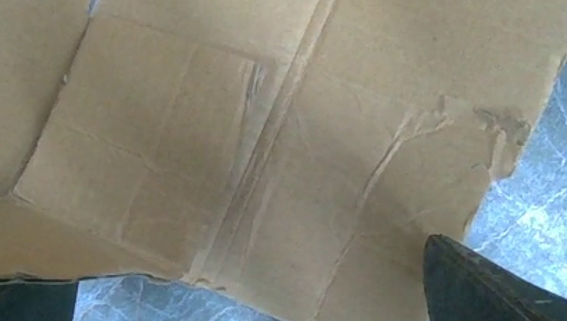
I want the one farther from the camera, the point at (475, 305) or the point at (161, 198). Tell me briefly.
Probably the point at (161, 198).

Could you estimate how far the point at (424, 313) is from the camera? Round it. Tell me briefly.
The depth is 0.16m.

The point at (475, 305) is how far from the point at (424, 313)? Round it. Tell me briefly.
Roughly 0.04m.

What's the camera's distance to the point at (174, 195)? Round it. Tell me briefly.
Depth: 0.16m.

How far off is the point at (157, 209) from whoever took this picture? Round it. Tell me briefly.
It's 0.16m away.

Say the depth of the point at (335, 56). Round it. Tell me briefly.
The point at (335, 56) sits about 0.16m away.

What's the range from the camera to the point at (368, 3)? Round it. Tell me briefly.
0.16m from the camera.

